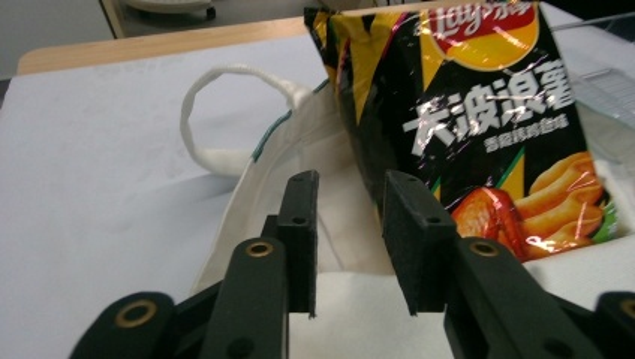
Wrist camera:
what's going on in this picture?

a black two-fingered gripper is over a white cloth bag on a white-topped table, with a black and yellow lay's chip bag sitting in or on it.

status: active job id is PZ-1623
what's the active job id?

the active job id is PZ-1623.

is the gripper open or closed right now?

it's open, with a gap between the two black fingers.

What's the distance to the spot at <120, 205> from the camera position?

228 mm.

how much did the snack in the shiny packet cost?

can't tell from the photo

